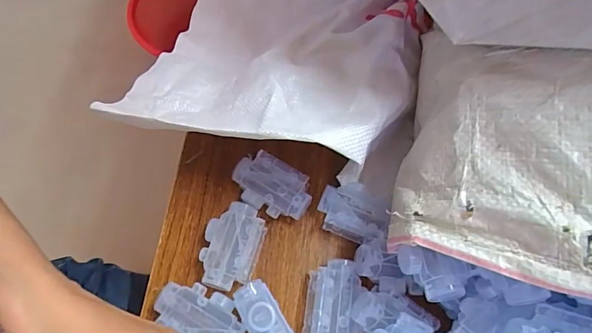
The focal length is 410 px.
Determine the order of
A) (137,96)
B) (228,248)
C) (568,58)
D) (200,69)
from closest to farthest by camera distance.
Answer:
(568,58)
(228,248)
(137,96)
(200,69)

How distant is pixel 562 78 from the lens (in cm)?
23.5

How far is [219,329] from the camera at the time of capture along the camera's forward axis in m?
0.305

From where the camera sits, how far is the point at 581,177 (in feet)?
0.725

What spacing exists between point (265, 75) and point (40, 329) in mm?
230

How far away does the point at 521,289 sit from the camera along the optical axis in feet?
0.774

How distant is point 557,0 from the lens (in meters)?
0.212

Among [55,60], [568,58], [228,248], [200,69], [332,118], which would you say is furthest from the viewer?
[55,60]

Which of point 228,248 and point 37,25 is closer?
point 228,248

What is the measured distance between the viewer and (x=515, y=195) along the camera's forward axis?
23.6 cm

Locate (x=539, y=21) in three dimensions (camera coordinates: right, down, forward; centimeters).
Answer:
(13.4, -8.0, 22.5)

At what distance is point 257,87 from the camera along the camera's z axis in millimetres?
331

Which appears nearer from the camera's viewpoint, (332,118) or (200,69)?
(332,118)

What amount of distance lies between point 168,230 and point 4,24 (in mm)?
1380

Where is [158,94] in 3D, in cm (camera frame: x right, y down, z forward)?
(-12.3, -6.5, 36.8)

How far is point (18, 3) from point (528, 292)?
163.5 centimetres

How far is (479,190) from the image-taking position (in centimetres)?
24.6

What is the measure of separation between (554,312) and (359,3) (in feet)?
0.949

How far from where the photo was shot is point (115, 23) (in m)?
1.327

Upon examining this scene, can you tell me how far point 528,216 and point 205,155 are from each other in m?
0.272

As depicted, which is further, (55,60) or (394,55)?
(55,60)

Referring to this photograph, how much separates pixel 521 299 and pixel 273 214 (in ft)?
0.634

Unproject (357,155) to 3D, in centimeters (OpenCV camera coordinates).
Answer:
(4.3, -0.8, 28.7)
